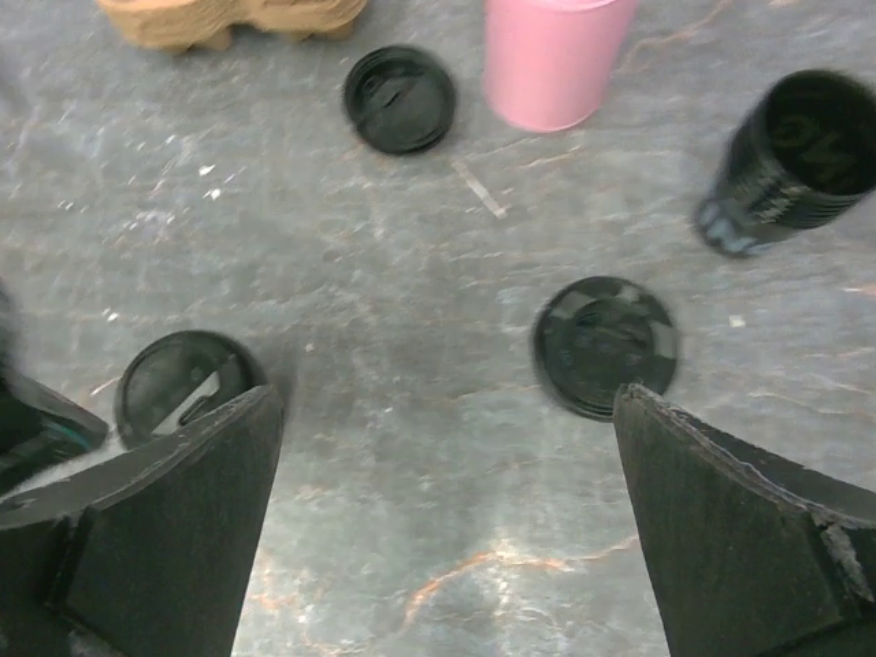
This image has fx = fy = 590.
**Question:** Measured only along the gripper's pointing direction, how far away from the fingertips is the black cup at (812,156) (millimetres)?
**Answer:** 271 mm

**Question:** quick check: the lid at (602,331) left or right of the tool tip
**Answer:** right

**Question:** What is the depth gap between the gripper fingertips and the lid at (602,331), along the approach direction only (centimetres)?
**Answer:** 14.1 cm

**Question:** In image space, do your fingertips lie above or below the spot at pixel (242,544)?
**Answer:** above

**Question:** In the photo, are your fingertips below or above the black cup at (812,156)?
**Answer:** below

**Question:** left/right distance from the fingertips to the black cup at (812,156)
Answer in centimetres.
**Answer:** right 25.2 cm

